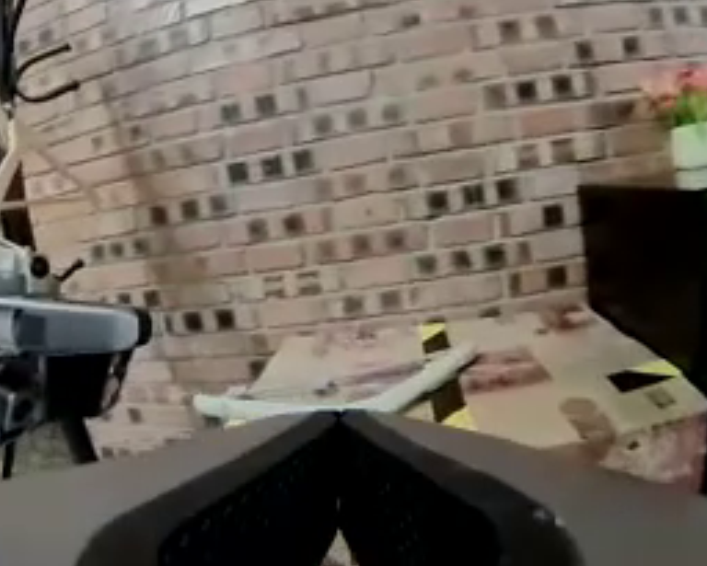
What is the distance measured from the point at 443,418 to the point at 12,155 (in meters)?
0.695

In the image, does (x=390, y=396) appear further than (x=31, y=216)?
No

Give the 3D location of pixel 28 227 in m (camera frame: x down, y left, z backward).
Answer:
(-0.076, 0.553, -0.596)

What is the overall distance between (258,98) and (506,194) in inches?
20.54

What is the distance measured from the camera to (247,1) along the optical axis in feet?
2.299

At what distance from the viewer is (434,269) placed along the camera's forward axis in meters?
0.805

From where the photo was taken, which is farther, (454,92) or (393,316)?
(393,316)

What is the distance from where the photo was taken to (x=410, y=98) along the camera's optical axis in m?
0.725

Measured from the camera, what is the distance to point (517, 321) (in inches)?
30.25

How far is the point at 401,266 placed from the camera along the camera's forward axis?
2.660 ft

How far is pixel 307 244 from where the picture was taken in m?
0.820

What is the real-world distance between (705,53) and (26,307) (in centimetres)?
112.3

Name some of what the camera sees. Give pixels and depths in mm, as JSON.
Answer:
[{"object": "box", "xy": [556, 371], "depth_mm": 577}]

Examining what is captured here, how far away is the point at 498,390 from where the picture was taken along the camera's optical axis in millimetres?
565

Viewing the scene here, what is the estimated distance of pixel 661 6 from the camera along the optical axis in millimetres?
618

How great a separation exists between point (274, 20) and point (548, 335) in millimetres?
781

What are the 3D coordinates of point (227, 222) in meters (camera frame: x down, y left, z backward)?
(-0.121, 0.259, -0.825)

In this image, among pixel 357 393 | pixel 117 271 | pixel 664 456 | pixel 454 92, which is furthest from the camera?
pixel 117 271
